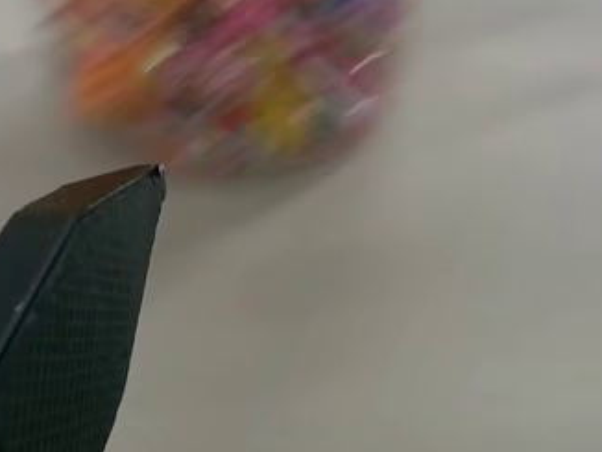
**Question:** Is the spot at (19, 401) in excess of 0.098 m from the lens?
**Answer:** no

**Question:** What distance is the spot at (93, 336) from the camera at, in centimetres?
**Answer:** approx. 7.8 cm

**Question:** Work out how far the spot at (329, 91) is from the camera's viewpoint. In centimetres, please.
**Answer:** approx. 22.5 cm

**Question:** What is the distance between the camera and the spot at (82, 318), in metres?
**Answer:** approx. 0.075 m

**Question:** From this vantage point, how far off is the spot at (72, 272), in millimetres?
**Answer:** approx. 73 mm

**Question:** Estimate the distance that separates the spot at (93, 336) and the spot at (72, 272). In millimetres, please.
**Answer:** approx. 9 mm

